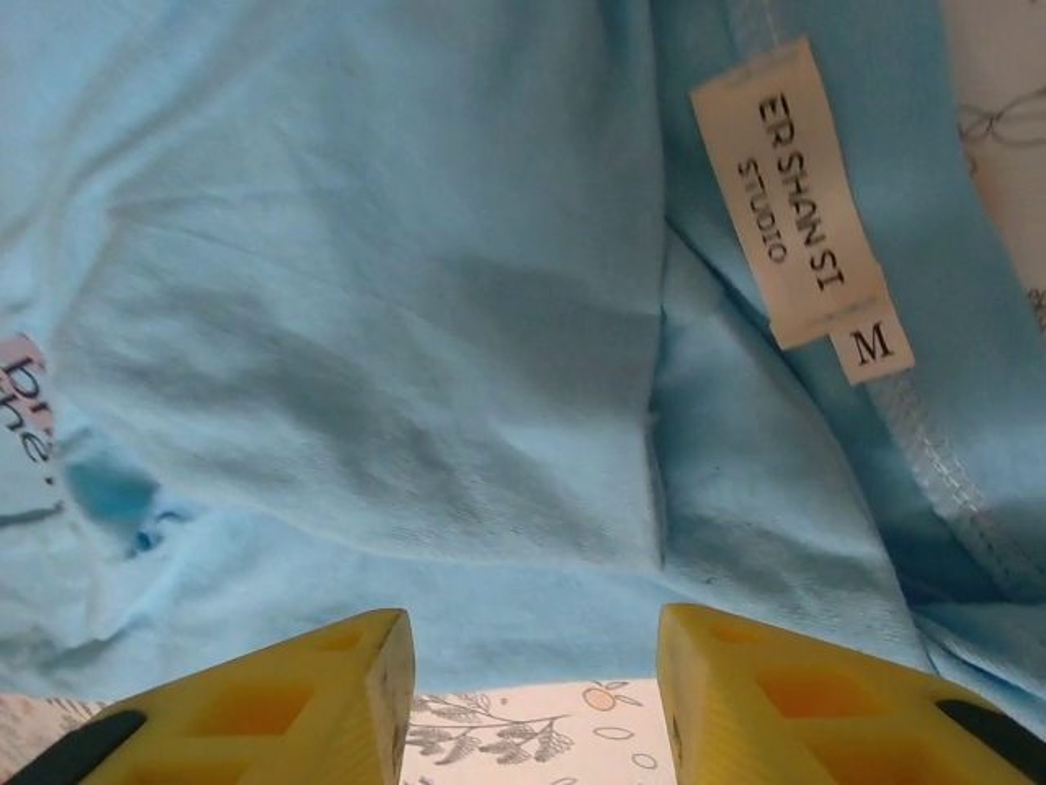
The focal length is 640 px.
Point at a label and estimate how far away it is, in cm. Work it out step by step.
Pixel: (764, 115)
Edges: (746, 64), (837, 328)
Apparent size = √((837 - 746)² + (328 - 64)²) = 279 px
Real size ≈ 4.0 cm
Distance = focal length × real size / apparent size = 640 × 4.0 / 279 = 9.2 cm
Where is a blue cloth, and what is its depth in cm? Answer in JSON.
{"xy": [379, 282], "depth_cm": 11.8}
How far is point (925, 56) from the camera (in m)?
0.081
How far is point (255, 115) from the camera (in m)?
0.111
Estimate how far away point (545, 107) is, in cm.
9.6
